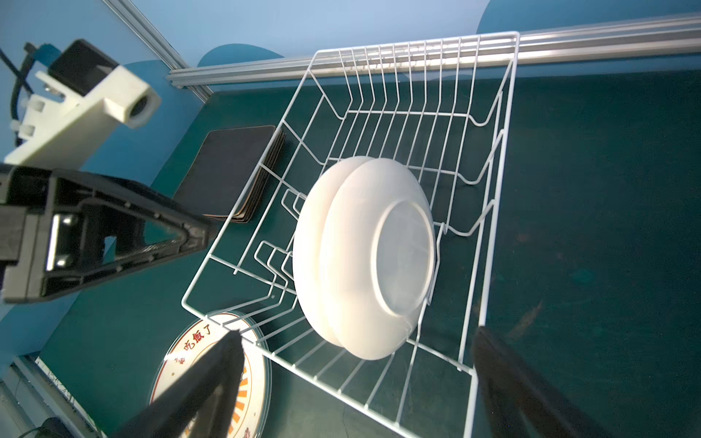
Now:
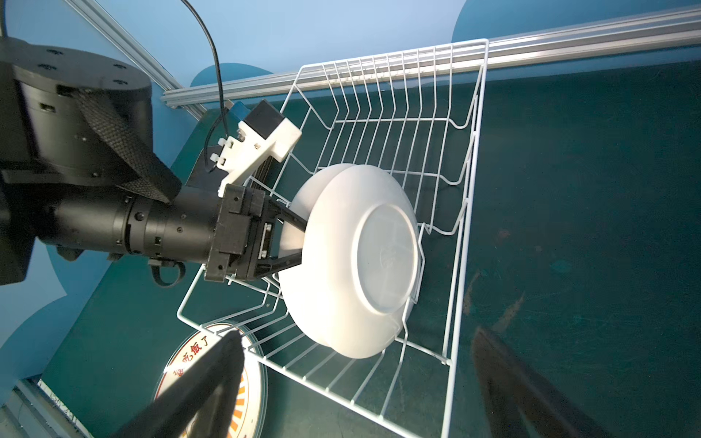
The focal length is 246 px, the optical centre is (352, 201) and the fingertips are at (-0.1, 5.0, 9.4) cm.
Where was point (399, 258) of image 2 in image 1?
[415, 258]
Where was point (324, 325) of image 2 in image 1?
[337, 323]
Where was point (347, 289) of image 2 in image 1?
[364, 288]
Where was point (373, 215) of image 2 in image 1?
[392, 212]
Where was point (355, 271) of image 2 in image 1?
[373, 269]
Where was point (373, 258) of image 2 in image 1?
[391, 257]
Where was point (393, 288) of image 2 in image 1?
[408, 288]
